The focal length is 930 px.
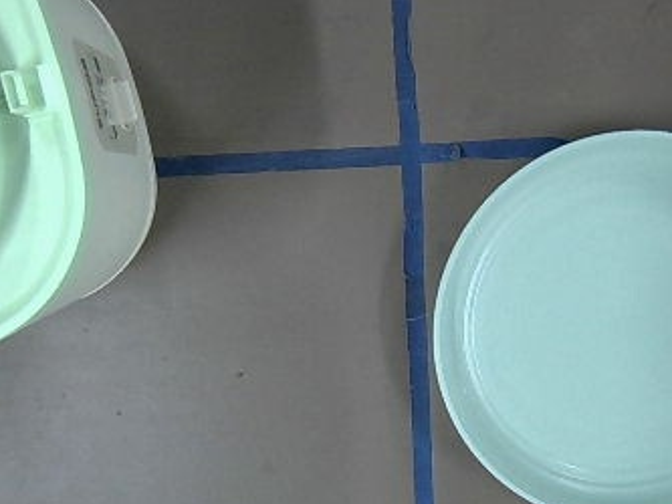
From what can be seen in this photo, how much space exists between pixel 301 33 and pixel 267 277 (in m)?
0.124

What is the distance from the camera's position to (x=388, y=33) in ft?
1.538

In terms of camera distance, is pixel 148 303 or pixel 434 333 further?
pixel 148 303

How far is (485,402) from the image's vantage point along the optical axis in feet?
1.538

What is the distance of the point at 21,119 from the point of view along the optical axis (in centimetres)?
31.6

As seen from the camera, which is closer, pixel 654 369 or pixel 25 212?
pixel 25 212

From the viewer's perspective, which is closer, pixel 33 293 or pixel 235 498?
pixel 33 293

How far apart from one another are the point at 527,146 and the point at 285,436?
0.644 ft

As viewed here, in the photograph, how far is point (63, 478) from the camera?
50.0 cm

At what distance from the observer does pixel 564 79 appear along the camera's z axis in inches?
18.34

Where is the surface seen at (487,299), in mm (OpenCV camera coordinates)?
(76, 24, 464)

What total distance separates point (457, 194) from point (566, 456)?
14.7 cm

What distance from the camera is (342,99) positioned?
473 mm

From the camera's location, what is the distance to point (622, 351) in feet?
1.537

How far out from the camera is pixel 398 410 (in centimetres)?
48.6

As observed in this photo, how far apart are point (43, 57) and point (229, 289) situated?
19.4 cm

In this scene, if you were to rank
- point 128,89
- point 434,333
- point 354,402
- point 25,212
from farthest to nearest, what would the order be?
point 354,402 > point 434,333 > point 128,89 > point 25,212

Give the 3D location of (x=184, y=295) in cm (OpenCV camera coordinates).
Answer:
(-7.8, 2.3, 48.7)

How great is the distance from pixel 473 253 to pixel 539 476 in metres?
0.122

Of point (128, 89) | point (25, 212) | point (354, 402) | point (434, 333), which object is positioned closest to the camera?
point (25, 212)

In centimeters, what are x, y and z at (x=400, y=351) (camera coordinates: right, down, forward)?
(3.4, 5.2, 48.3)

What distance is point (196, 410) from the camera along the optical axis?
492 millimetres

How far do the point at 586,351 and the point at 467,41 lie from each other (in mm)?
168
